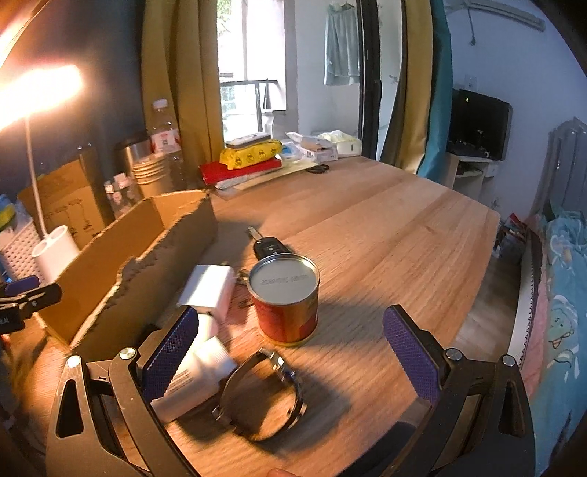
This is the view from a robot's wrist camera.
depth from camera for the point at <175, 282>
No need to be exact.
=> Around 9 inches.
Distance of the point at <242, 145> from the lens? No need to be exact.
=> I'd estimate 18 inches.
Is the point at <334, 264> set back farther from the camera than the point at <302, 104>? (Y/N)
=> N
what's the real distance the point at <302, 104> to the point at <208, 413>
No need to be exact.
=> That's roughly 100 inches.
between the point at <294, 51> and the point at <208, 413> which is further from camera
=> The point at <294, 51>, it's more distant.
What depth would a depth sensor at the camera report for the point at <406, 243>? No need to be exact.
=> The point at <406, 243> sits about 11 inches away.
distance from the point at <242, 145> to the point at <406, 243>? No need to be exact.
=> Just about 15 inches.
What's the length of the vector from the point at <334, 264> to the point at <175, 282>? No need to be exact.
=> They're about 7 inches apart.
